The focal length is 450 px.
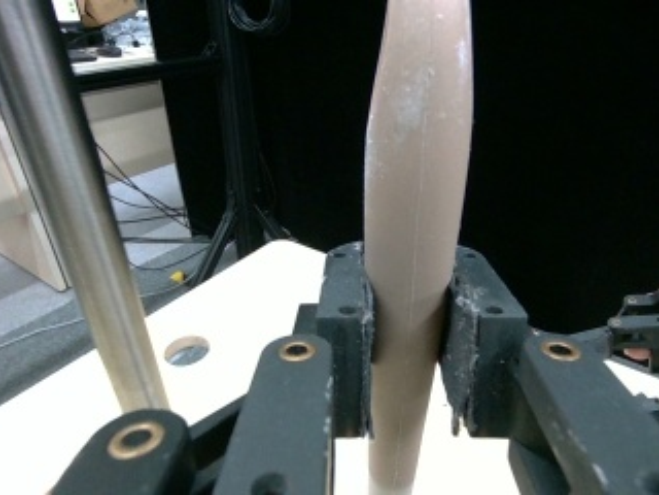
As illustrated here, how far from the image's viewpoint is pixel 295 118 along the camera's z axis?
1.331m

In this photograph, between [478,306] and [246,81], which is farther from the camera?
[246,81]

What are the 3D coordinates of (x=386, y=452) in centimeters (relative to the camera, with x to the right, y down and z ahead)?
(1.6, 5.6, 12.0)

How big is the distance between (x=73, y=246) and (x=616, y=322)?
0.942 feet

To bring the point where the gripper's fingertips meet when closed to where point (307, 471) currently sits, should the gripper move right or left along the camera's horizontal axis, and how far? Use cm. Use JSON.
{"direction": "left", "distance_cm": 2.1}

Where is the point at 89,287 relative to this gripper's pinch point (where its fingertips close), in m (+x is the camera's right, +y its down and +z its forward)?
(-0.094, 0.005, 0.035)

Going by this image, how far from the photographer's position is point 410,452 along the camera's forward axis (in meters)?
0.122

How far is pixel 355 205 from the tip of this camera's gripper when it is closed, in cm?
124.1

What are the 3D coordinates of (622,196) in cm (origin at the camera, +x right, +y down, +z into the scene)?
(62.8, -10.8, 90.5)

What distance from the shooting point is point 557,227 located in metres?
1.019

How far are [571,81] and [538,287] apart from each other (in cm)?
50.5

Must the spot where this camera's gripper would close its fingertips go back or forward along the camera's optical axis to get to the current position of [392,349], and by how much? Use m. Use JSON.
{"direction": "back", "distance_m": 0.018}

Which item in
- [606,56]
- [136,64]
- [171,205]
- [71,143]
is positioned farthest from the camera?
[171,205]

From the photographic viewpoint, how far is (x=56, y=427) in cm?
42.3

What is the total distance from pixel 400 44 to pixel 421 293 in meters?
0.045

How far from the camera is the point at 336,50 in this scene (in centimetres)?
114.6

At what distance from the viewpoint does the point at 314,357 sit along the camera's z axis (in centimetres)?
6.8

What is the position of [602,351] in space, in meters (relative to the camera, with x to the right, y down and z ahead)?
(0.170, 0.065, 0.264)

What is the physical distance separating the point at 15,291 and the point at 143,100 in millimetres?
812

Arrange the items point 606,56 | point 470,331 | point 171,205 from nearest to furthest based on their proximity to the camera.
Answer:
point 470,331
point 606,56
point 171,205

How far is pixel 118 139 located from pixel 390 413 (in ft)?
5.590

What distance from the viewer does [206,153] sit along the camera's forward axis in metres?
1.436

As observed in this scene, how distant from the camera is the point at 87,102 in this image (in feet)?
4.821

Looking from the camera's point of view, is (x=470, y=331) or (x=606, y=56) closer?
(x=470, y=331)

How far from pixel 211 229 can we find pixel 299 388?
158.8 cm

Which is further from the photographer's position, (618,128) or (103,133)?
(103,133)

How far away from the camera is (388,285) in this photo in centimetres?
8.8
